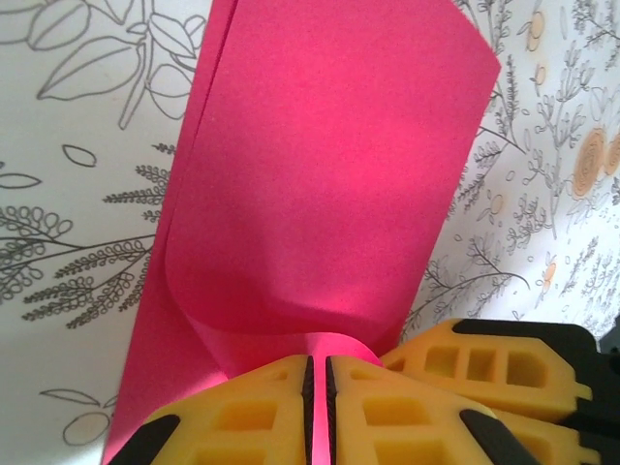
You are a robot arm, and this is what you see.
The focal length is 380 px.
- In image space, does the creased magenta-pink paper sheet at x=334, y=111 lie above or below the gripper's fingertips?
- Above
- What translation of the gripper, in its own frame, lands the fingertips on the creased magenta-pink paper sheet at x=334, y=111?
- Right 0.4 cm, up 5.8 cm, forward 3.2 cm
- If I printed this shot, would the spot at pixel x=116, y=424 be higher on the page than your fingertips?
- No
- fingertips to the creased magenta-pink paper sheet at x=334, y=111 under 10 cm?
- Yes
